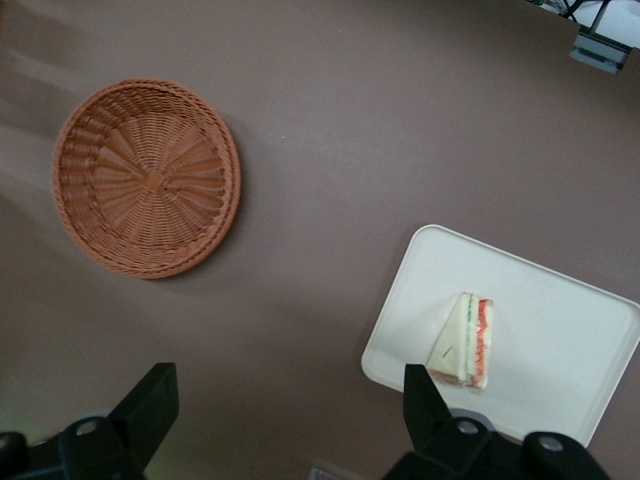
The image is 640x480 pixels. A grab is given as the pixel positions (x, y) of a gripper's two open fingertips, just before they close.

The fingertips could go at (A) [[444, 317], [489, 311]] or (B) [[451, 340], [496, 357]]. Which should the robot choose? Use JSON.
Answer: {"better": "B", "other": "slips"}

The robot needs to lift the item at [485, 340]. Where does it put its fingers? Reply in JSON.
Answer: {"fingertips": [[454, 348], [490, 365]]}

